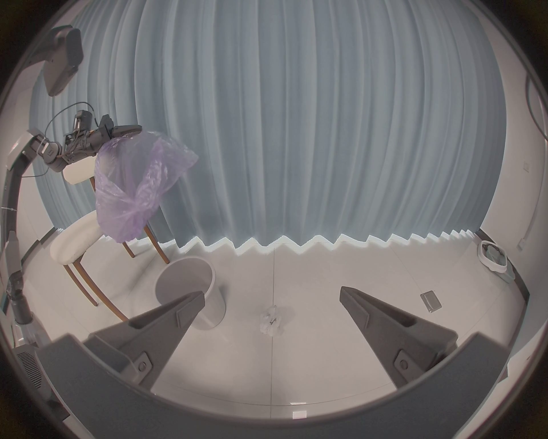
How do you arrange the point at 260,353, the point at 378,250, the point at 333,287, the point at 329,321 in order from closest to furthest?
the point at 260,353 → the point at 329,321 → the point at 333,287 → the point at 378,250

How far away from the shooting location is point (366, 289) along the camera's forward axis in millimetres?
595

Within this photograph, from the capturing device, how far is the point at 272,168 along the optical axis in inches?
25.39

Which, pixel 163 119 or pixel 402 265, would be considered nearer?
pixel 163 119

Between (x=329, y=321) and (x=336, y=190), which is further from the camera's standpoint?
(x=336, y=190)

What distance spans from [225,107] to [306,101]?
32.4 centimetres

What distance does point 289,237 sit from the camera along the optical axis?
2.888 ft

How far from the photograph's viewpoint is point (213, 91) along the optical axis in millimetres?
432

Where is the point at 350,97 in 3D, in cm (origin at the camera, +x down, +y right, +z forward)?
(-50.5, 31.8, 45.0)

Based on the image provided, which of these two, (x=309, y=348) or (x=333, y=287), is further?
(x=333, y=287)

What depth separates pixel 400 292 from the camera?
0.539 meters

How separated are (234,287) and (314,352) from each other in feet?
1.447

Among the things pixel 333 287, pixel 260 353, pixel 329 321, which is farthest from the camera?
pixel 333 287

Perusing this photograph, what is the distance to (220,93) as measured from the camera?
1.484 ft

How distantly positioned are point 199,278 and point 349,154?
84.0cm

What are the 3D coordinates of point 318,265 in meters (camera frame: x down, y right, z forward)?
(0.236, 0.239, 0.749)

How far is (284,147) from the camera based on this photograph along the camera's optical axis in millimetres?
620

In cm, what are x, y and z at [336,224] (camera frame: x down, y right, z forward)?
(2.0, 34.7, 77.2)

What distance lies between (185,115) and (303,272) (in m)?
0.932

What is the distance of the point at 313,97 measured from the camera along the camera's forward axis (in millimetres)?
442

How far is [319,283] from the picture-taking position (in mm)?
657

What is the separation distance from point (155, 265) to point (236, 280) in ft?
1.794

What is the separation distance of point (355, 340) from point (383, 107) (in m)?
0.952
